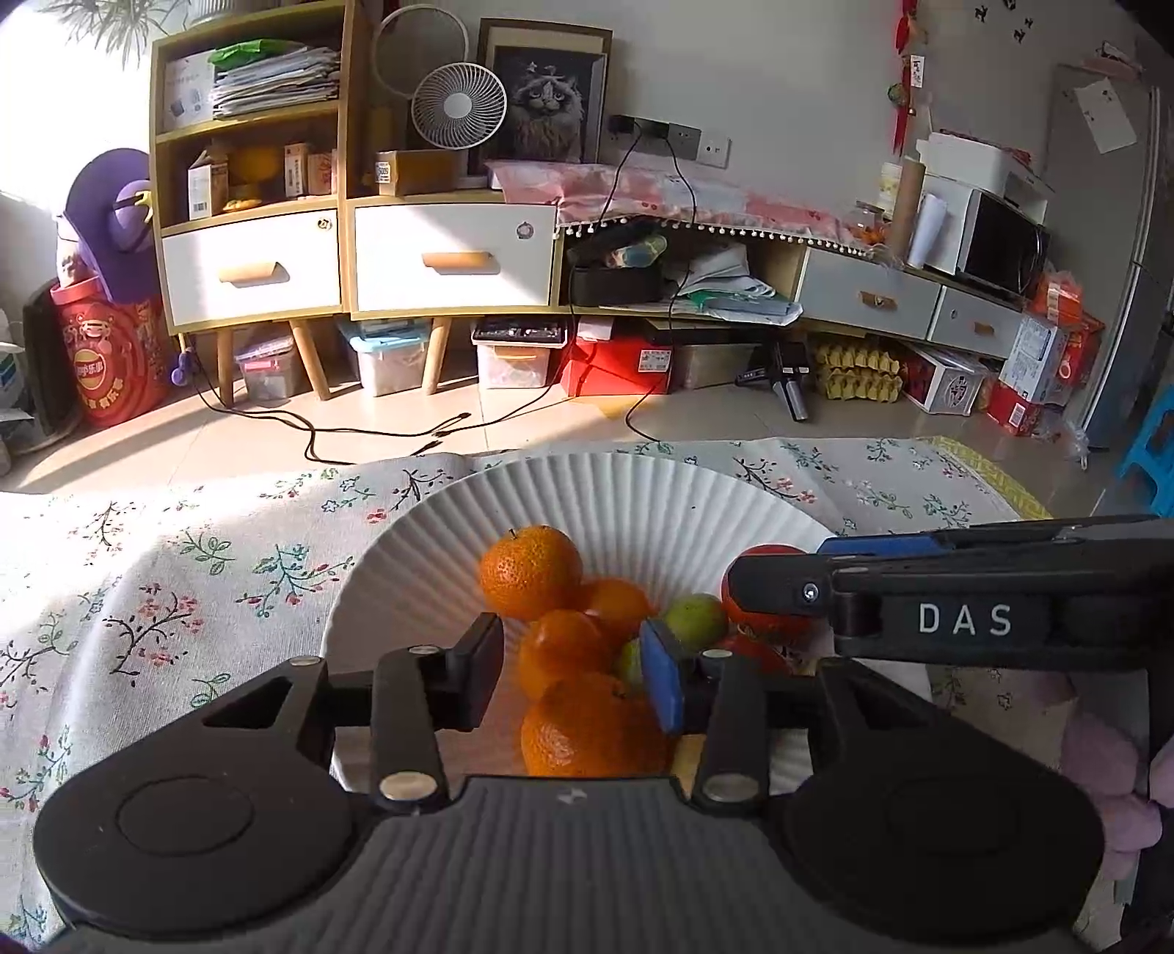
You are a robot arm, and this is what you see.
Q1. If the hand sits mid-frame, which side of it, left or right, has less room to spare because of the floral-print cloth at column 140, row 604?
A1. Left.

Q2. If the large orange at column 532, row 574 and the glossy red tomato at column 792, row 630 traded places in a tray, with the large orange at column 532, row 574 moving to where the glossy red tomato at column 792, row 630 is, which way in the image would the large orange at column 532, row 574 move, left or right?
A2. Right.

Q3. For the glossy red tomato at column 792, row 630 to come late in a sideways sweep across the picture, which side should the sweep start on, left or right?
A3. Left.

